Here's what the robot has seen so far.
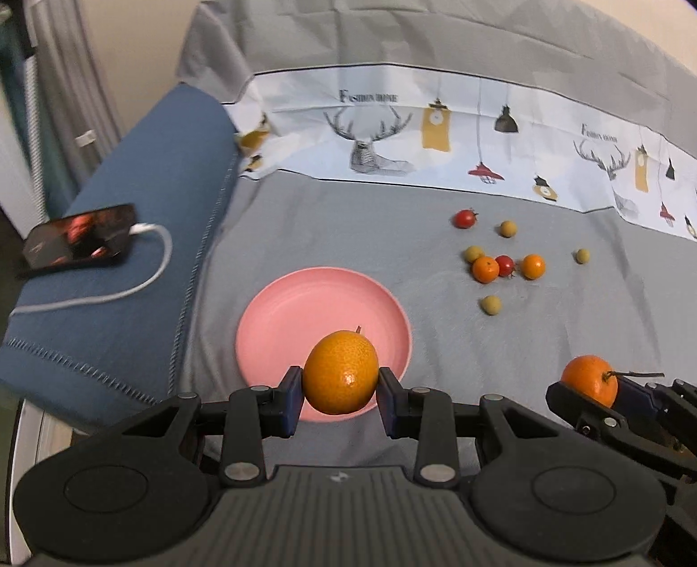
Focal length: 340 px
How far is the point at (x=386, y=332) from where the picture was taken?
15.4 in
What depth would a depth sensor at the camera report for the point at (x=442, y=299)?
17.2 in
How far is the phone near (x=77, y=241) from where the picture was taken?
10.1 in
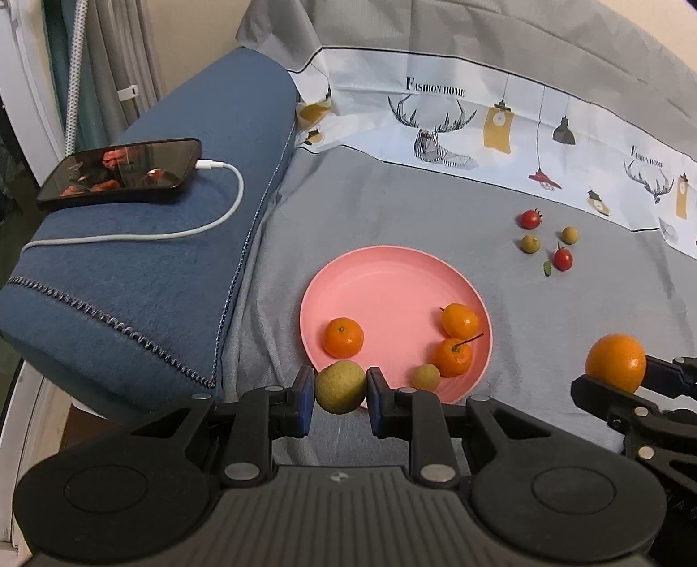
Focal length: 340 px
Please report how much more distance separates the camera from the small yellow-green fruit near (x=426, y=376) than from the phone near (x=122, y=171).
2.9 in
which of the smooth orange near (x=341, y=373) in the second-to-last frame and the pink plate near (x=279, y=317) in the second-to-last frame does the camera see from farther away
the pink plate
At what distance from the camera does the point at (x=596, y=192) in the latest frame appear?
22.2 in
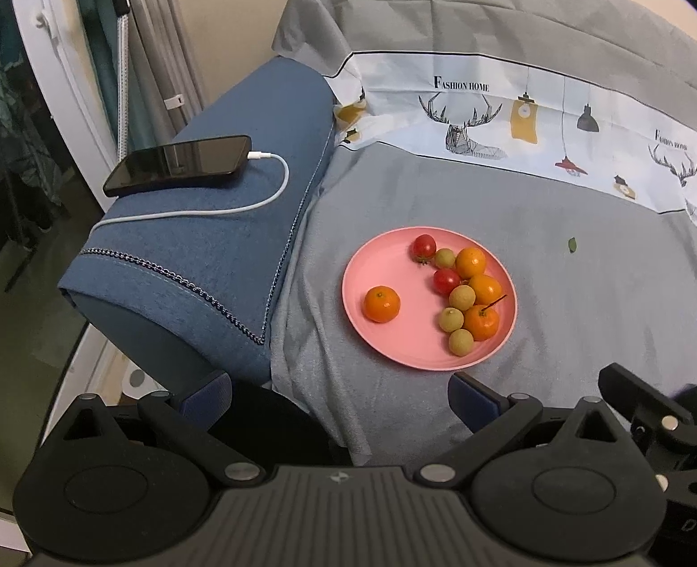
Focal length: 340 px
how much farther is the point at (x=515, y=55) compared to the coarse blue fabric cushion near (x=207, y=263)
10.5 in
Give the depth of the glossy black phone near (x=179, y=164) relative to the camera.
11.4 in
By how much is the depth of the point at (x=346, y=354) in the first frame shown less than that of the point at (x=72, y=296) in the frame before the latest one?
1.0 in
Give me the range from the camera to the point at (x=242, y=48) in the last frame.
30.2 in
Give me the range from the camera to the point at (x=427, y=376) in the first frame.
14.5 in
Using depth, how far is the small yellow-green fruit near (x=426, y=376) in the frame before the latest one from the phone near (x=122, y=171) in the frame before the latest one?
12.9 in
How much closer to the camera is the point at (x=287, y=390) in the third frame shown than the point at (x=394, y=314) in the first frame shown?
3.4 in
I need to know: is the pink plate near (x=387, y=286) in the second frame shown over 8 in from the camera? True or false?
true
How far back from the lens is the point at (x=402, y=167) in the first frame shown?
24.2 in
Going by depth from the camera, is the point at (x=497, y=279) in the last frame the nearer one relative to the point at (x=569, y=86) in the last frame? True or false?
true
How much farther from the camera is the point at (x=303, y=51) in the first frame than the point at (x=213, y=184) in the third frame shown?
10.0 in
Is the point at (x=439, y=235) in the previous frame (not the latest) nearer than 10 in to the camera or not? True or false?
false
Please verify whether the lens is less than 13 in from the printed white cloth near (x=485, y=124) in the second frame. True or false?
false
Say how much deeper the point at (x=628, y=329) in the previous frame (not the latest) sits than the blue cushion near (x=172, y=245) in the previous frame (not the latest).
5.5 in
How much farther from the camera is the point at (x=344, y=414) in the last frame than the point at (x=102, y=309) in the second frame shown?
4.7 in
